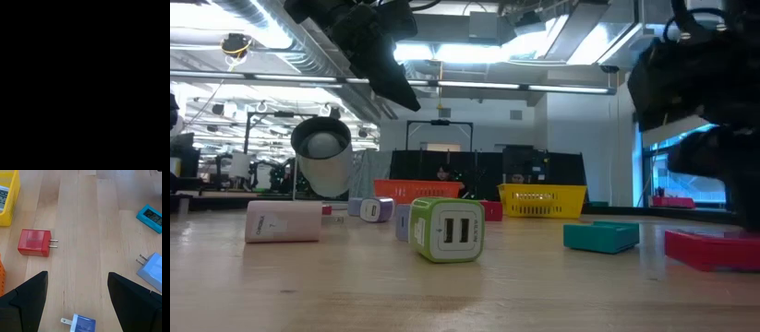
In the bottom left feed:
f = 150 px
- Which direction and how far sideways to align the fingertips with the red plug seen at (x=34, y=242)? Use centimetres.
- left by 6.4 cm
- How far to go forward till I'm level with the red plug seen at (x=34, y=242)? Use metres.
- 0.163 m
